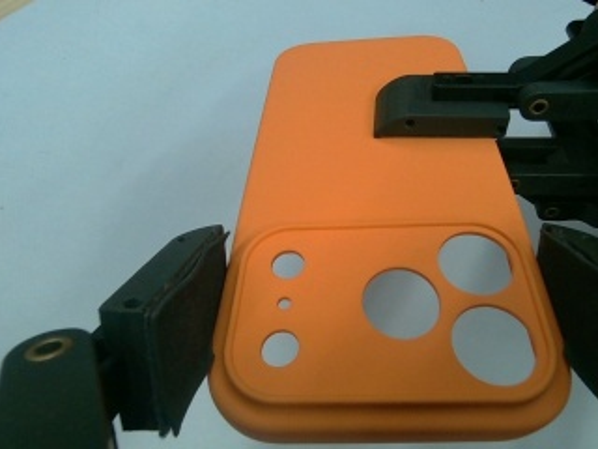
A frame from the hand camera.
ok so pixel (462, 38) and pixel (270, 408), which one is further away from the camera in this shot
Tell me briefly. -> I think pixel (462, 38).
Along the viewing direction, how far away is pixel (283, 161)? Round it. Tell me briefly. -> It's about 0.10 m away.
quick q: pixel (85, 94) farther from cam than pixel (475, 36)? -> No.
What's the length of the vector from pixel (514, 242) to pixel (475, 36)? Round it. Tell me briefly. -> They're about 0.34 m apart.
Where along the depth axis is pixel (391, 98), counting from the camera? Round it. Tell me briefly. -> Roughly 0.11 m.
